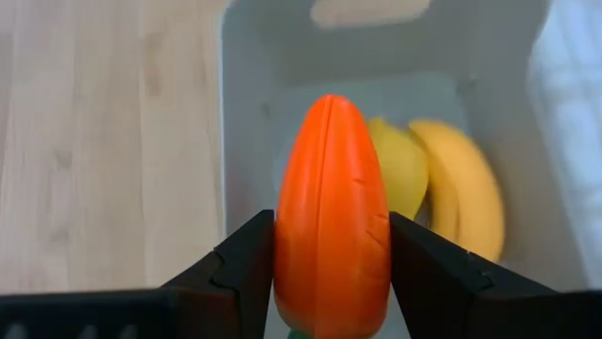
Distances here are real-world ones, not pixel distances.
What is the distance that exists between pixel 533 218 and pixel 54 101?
30.1 cm

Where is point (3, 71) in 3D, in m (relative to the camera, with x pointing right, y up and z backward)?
(-0.215, 0.070, -0.233)

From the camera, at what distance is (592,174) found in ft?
0.517

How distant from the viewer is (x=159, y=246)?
0.628 ft

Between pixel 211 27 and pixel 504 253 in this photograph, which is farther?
pixel 211 27

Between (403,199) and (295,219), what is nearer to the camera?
(295,219)

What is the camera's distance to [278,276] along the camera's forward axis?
9.3cm

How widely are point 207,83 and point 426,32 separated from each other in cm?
13.9

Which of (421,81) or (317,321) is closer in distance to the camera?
(317,321)

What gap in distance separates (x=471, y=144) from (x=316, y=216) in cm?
11.6

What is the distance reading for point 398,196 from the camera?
0.150m

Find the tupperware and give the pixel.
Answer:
(243, 101)

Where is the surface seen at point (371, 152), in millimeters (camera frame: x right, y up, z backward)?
(22, 5, -98)

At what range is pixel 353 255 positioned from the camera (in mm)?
87

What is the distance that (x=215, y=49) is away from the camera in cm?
22.3

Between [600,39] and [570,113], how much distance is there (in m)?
0.061

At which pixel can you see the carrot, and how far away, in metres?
(331, 224), 0.088 metres

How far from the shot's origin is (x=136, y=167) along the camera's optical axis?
0.206 meters

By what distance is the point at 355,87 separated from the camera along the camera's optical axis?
0.203 metres
